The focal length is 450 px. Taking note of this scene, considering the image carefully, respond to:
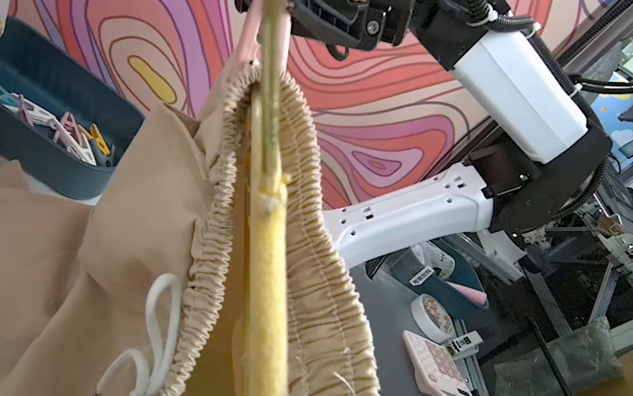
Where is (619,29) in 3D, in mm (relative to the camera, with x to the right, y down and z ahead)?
(412, -214, 703)

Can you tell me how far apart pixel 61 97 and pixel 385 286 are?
62.8 cm

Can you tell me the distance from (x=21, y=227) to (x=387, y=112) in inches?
23.31

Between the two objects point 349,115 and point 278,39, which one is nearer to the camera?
point 278,39

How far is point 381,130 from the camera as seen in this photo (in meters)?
0.789

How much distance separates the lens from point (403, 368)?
29.18 inches

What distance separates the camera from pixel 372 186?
33.30 inches

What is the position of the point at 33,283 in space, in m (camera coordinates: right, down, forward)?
(-0.193, 0.054, 0.283)

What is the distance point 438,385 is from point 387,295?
0.183 meters

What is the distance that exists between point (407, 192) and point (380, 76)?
26.3 centimetres

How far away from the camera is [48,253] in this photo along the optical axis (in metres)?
0.297

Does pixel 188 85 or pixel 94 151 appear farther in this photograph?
pixel 188 85

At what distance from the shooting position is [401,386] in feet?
2.310

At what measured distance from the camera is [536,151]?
1.608 feet

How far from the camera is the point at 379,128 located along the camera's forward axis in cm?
78.7

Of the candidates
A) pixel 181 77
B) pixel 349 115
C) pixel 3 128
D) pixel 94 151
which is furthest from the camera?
pixel 349 115

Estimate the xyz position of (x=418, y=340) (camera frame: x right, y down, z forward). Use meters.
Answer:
(0.172, 0.234, 0.797)

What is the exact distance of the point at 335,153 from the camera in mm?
808

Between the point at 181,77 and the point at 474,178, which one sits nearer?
the point at 474,178

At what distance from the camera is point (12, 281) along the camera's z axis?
0.276m

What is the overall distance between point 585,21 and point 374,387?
770 millimetres

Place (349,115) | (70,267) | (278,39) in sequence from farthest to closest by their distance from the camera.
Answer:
(349,115)
(70,267)
(278,39)

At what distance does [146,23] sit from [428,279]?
2.210 ft
